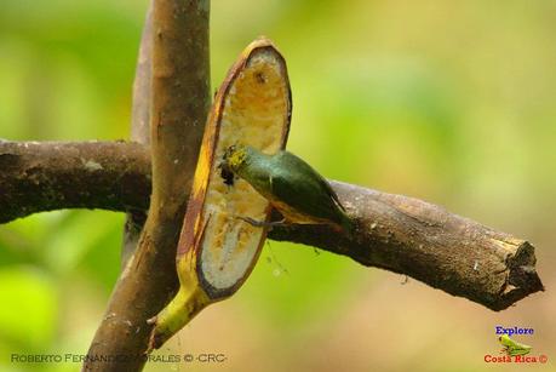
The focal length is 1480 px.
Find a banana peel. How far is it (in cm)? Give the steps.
Location: (225, 195)
Endpoints: (160, 345), (271, 43)
Apparent span = sqrt((271 - 160)^2 + (345 - 43)^2) = 322 px
True span ≈ 20.0 cm
Depth = focal length * true span / apparent span = 1480 * 20.0 / 322 = 91.9 cm
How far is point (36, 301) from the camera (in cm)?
131.9
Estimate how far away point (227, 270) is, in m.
0.901
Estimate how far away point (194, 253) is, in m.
0.894
